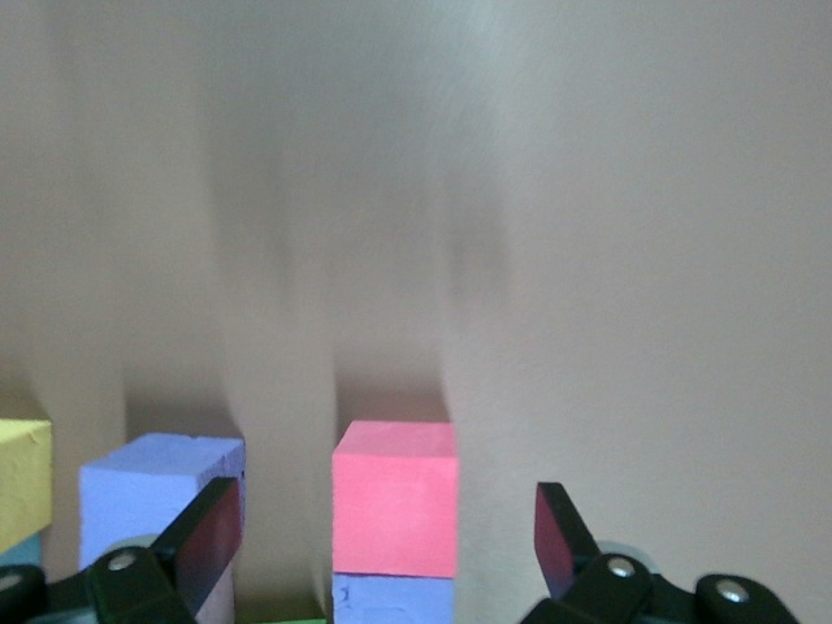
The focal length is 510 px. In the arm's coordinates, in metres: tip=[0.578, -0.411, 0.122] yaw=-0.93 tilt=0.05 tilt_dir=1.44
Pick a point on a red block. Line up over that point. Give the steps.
Red block: pixel (394, 468)
Where the gripper would land: (410, 411)
Gap right in the picture ≈ -0.004 m
Gap up in the picture ≈ -0.012 m
Picture right, in the arm's axes = (cos(yaw), sin(yaw)) = (cos(-0.93), sin(-0.93)) = (0.598, -0.802)
Picture up, in the arm's axes = (-sin(yaw), cos(yaw)) = (0.802, 0.598)
Move = gap right · picture right + gap up · picture up = -0.004 · (0.598, -0.802) + (-0.012) · (0.802, 0.598) = (-0.012, -0.004) m
Goal = tip + move = (0.578, -0.411) + (-0.012, -0.004) = (0.566, -0.415) m
Length of the move = √((-0.012)² + (-0.004)²) = 0.013 m
Lined up to begin with (within 0.02 m)? 0.013 < 0.02, so yes
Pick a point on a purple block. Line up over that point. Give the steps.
Purple block: pixel (137, 488)
Where the gripper would land: (410, 411)
Gap right in the picture ≈ -0.130 m
Gap up in the picture ≈ -0.022 m
Picture right, in the arm's axes = (cos(yaw), sin(yaw)) = (cos(-0.93), sin(-0.93)) = (0.598, -0.802)
Picture up, in the arm's axes = (-sin(yaw), cos(yaw)) = (0.802, 0.598)
Move = gap right · picture right + gap up · picture up = -0.130 · (0.598, -0.802) + (-0.022) · (0.802, 0.598) = (-0.095, 0.091) m
Goal = tip + move = (0.578, -0.411) + (-0.095, 0.091) = (0.483, -0.320) m
Length of the move = √((-0.095)² + 0.091²) = 0.132 m
Lined up to begin with (within 0.02 m)? 0.132 ≥ 0.02, so no
